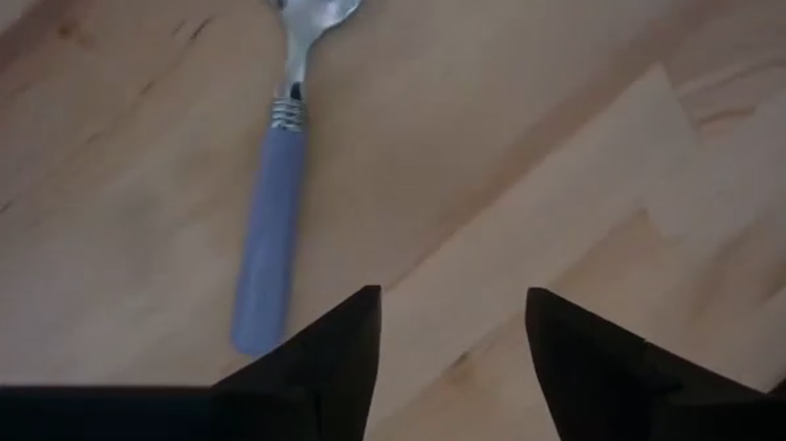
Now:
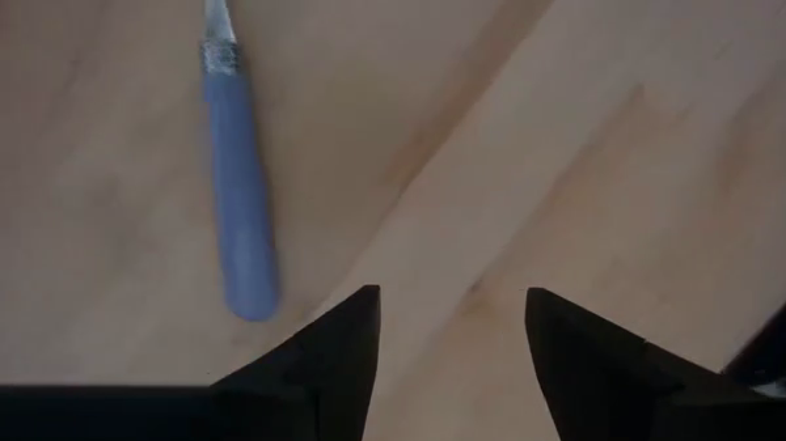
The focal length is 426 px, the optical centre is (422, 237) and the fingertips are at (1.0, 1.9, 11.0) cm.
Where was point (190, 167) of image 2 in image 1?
[230, 202]
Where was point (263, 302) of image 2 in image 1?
[264, 338]
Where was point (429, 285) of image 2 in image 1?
[424, 349]
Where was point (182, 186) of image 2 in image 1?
[217, 217]
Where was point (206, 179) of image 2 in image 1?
[241, 216]
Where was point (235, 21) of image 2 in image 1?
[308, 85]
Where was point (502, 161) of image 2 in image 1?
[515, 250]
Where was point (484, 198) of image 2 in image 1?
[491, 278]
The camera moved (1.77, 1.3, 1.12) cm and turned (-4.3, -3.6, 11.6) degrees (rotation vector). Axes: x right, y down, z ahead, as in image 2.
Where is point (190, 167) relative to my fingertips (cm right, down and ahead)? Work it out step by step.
Match in image 1: (230, 202)
Lens distortion: small
Without the rotation = (230, 202) rotated by (4.3, 3.6, -11.6) degrees = (254, 207)
Shift in x = 254 - 190 = 64 px
Pixels from centre = 254 - 422 = -168 px
Depth = (focal length × move right - pixels from centre × move ahead) / shift = (426 × 1.77 - (-168) × 1.12) / 64 = (754.02 - (-188.16)) / 64 = 942.18 / 64 = 14.7 cm
Right of the camera = (x - centre x) × depth / focal length = (190 - 422) × 14.7 / 426 = -8.0 cm
Down from the camera = (y - centre y) × depth / focal length = (167 - 237) × 14.7 / 426 = -2.4 cm
From the fingertips = (right, down, depth) - fingertips = (-8.0, -2.4, 14.7) - (1.0, 1.9, 11.0) = (-9.0, -4.3, 3.7) cm
Would closing now pinch that exact spot? no
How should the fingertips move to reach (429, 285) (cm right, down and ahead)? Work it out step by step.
Match in image 1: (424, 349)
Lens distortion: small
Without the rotation = (424, 349) rotated by (4.3, 3.6, -11.6) degrees = (469, 311)
Shift in x = 469 - 429 = 40 px
Pixels from centre = 469 - 422 = 47 px
Depth = (focal length × move right - pixels from centre × move ahead) / shift = (426 × 1.77 - 47 × 1.12) / 40 = (754.02 - 52.64) / 40 = 701.38 / 40 = 17.5 cm
Right of the camera = (x - centre x) × depth / focal length = (429 - 422) × 17.5 / 426 = 0.3 cm
Down from the camera = (y - centre y) × depth / focal length = (285 - 237) × 17.5 / 426 = 2.0 cm
From the fingertips = (right, down, depth) - fingertips = (0.3, 2.0, 17.5) - (1.0, 1.9, 11.0) = (-0.7, 0.1, 6.5) cm
Would closing now pinch that exact spot? no
